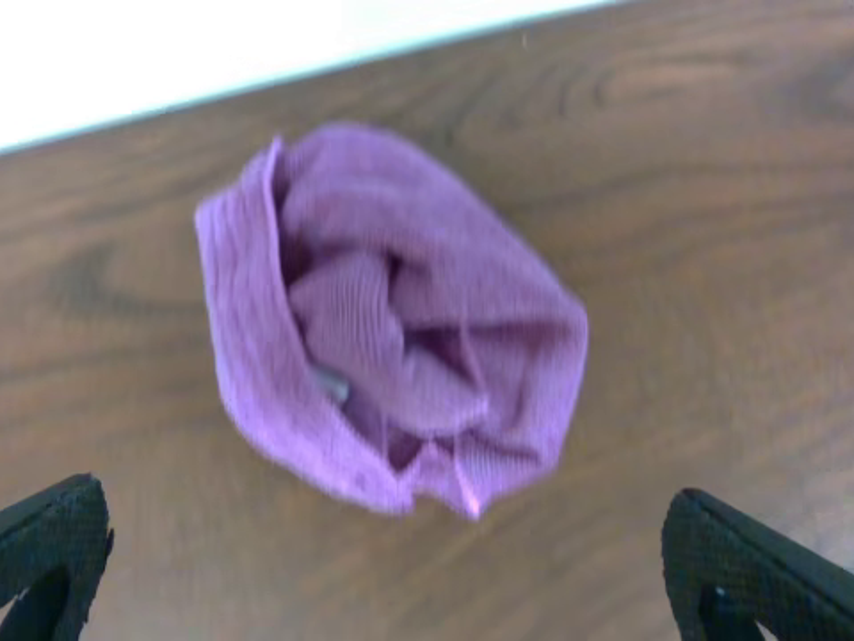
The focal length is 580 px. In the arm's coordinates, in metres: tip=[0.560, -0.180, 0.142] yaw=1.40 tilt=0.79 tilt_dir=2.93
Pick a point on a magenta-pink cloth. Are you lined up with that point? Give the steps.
Magenta-pink cloth: at (381, 292)
Going straight down, the gripper lands at: (368, 533)
Gap right in the image: about 0.002 m
Gap up in the image: about 0.071 m
Image right, in the arm's axes = (cos(yaw), sin(yaw)) = (cos(1.40), sin(1.40)) = (0.170, 0.985)
Image up, in the arm's axes = (-sin(yaw), cos(yaw)) = (-0.985, 0.170)
Move = gap right * image right + gap up * image up = 0.002 * (0.170, 0.985) + 0.071 * (-0.985, 0.170) = (-0.070, 0.014) m
Goal = tip + move = (0.560, -0.180) + (-0.070, 0.014) = (0.490, -0.166) m
Distance to move = sqrt((-0.070)^2 + 0.014^2) = 0.071 m
Lined up (within 0.02 m)? 0.071 >= 0.02, so no
